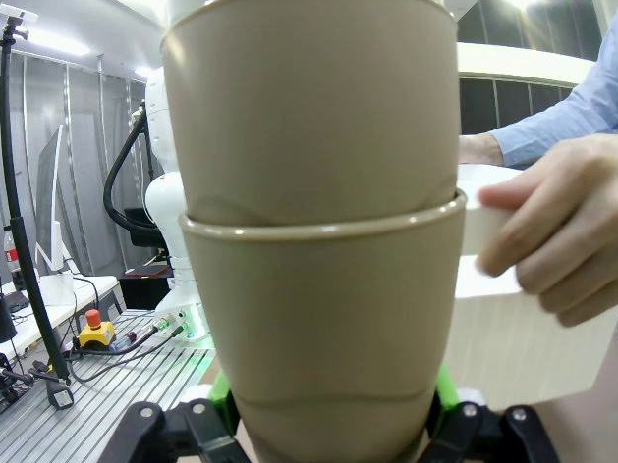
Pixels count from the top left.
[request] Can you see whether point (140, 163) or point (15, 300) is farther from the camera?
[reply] Point (140, 163).
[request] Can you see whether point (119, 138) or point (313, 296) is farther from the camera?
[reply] Point (119, 138).
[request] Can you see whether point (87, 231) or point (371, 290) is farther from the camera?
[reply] Point (87, 231).
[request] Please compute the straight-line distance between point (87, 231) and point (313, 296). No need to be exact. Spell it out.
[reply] Four hundred thirty-eight centimetres.
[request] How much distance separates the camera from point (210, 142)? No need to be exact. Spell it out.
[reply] Six centimetres.
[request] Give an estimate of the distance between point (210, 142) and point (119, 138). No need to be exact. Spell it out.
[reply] Four hundred ninety-three centimetres.
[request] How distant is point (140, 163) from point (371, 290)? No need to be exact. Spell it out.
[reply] Five hundred nineteen centimetres.
